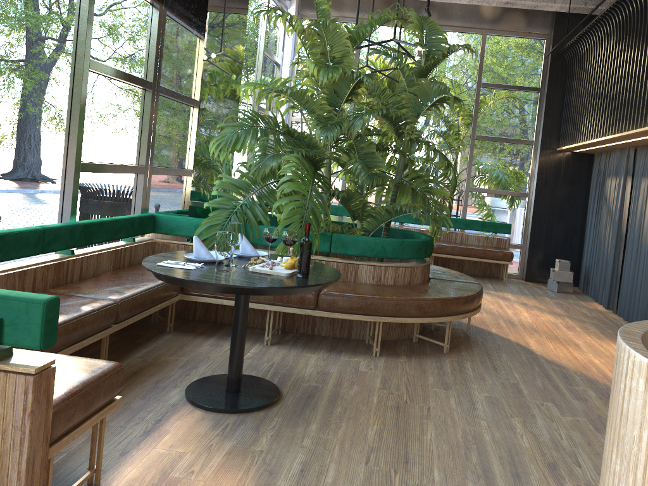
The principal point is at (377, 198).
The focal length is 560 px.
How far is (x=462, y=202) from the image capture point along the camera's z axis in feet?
28.9

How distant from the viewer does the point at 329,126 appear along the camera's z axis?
456 centimetres

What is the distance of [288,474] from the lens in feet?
8.06

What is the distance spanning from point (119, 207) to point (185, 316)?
103 cm

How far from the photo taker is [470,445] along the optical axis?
292 cm

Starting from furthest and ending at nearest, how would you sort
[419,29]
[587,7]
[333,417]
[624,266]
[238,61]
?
[587,7]
[624,266]
[238,61]
[419,29]
[333,417]

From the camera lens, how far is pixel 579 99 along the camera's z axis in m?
7.72

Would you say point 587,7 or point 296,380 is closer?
point 296,380

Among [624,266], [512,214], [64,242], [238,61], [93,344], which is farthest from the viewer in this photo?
[512,214]

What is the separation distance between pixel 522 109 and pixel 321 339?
559cm

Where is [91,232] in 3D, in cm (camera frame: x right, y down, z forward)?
(-191, 23, 375)

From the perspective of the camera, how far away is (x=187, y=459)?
2490 mm

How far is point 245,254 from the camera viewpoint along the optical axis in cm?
358

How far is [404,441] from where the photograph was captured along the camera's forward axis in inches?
113

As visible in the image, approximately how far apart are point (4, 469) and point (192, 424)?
3.74 ft

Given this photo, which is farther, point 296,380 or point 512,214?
point 512,214

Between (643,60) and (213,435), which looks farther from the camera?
(643,60)

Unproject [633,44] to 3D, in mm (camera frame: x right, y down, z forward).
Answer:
(2643, -1585, 5802)

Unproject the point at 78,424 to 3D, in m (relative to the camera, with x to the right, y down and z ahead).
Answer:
(-1.09, 0.83, 2.05)

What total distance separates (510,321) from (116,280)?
12.4 feet

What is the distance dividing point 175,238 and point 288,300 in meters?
1.32

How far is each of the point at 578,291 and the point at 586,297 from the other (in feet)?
1.37

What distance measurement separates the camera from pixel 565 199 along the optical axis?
8477 millimetres
